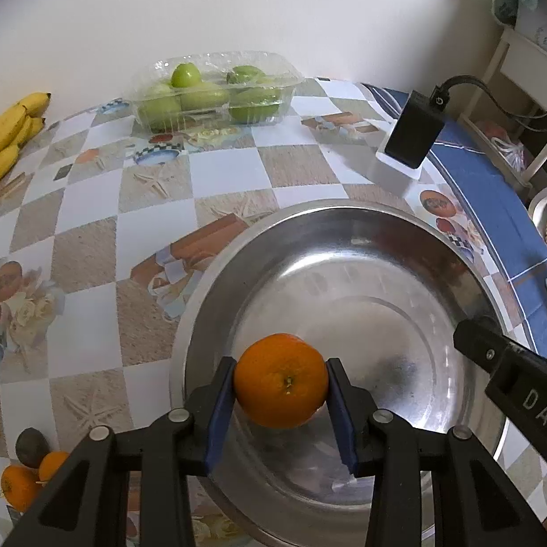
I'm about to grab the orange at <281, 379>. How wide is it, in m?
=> 0.037
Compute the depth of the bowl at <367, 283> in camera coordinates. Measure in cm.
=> 19.4
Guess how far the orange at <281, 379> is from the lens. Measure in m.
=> 0.097
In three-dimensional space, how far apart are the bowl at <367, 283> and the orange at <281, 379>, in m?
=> 0.123
